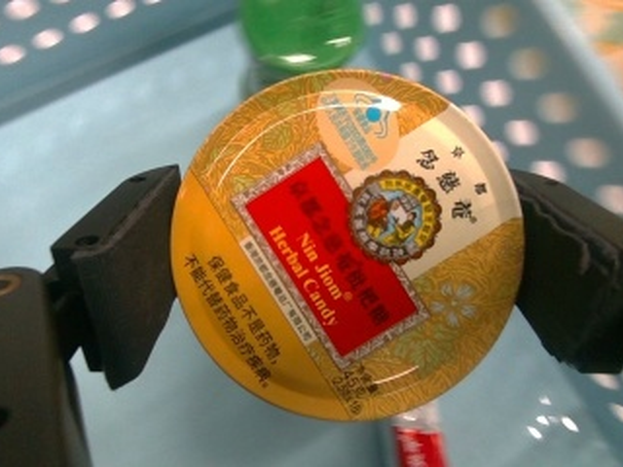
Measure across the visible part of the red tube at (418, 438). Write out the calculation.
True size ~ 1.5 cm
Edge pixels: (396, 442), (441, 434)
Size in the image = sqrt((441 - 396)**2 + (442 - 434)**2) = 46 px
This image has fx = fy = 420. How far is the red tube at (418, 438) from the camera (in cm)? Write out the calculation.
Distance = focal length * true size / size in the image = 420 * 1.5 / 46 = 13.7 cm
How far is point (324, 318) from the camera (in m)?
0.077
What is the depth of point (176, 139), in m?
0.175
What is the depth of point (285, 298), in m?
0.077
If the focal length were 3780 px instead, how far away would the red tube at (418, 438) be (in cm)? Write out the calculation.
Distance = focal length * true size / size in the image = 3780 * 1.5 / 46 = 123.3 cm
